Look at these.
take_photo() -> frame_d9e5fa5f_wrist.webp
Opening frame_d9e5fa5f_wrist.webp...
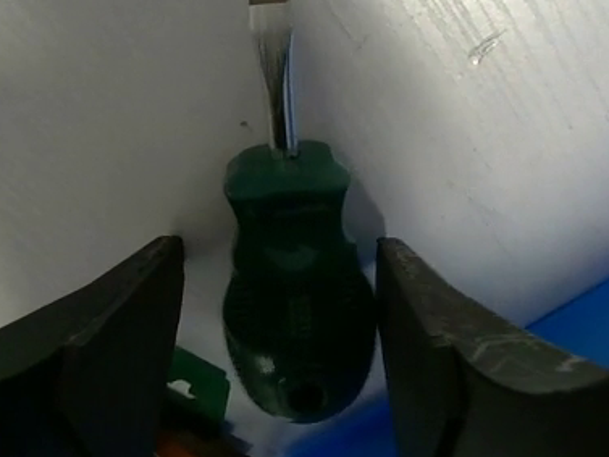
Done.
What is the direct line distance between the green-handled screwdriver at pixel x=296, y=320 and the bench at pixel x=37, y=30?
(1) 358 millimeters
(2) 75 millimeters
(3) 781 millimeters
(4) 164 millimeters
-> (2) 75 millimeters
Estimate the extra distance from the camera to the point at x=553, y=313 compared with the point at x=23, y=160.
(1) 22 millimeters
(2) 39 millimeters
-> (2) 39 millimeters
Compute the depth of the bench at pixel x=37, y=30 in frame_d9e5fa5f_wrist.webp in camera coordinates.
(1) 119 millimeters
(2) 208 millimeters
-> (1) 119 millimeters
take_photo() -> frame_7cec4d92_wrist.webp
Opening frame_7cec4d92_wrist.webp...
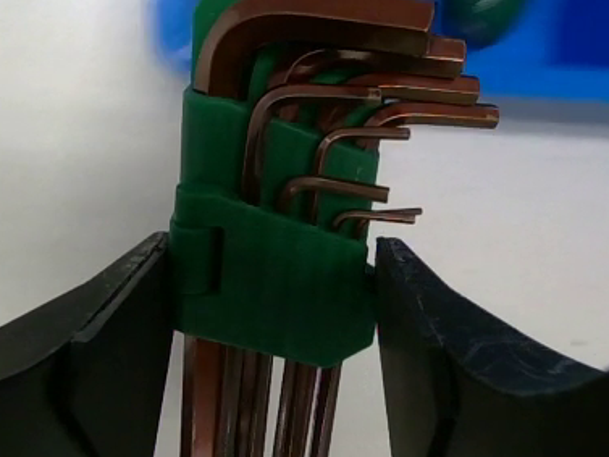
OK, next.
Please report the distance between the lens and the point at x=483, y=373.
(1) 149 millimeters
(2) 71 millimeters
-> (2) 71 millimeters
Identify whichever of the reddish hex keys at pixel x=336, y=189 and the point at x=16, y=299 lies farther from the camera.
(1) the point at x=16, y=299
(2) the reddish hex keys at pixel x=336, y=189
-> (1) the point at x=16, y=299
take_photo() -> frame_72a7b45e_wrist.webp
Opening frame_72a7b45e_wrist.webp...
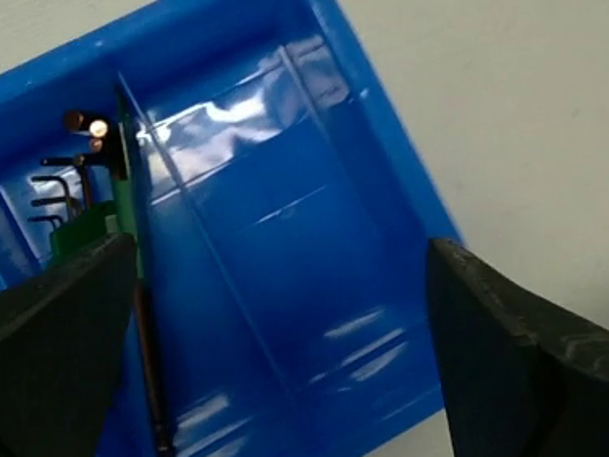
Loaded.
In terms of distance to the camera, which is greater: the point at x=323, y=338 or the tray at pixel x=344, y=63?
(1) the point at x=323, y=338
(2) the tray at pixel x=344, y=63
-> (1) the point at x=323, y=338
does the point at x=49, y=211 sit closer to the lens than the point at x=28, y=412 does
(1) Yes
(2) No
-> (2) No
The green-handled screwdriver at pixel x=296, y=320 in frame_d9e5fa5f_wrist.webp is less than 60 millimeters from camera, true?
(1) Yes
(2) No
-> (2) No
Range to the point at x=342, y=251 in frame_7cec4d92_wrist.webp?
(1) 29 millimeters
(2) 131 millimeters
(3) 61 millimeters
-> (2) 131 millimeters
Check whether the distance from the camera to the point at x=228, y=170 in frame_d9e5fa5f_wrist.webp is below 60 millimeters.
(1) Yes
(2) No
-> (2) No
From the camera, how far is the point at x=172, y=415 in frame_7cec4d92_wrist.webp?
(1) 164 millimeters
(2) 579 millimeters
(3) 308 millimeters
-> (3) 308 millimeters
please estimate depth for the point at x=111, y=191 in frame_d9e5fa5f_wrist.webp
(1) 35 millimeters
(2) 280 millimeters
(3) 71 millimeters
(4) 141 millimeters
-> (4) 141 millimeters
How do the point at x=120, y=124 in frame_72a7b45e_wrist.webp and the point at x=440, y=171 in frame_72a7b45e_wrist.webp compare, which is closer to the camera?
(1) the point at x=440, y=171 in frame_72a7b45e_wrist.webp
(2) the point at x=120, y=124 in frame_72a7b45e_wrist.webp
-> (2) the point at x=120, y=124 in frame_72a7b45e_wrist.webp
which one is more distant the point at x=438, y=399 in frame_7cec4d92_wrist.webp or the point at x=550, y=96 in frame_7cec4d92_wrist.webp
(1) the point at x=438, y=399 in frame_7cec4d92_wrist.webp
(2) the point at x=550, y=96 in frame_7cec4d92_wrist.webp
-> (2) the point at x=550, y=96 in frame_7cec4d92_wrist.webp
